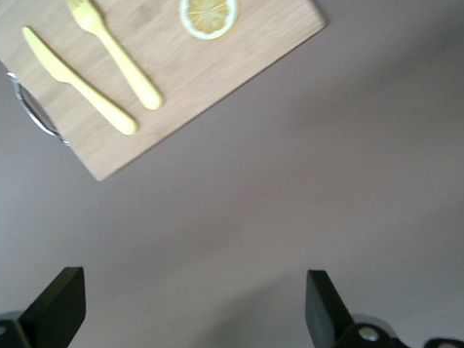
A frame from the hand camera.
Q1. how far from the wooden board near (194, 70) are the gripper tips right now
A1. I estimate 11.1 in.

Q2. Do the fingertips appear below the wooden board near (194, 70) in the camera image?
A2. Yes.

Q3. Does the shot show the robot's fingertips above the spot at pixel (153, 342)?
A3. Yes.

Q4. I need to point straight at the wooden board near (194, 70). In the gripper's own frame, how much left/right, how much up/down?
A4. Move the gripper 0.7 in left and 4.2 in up.

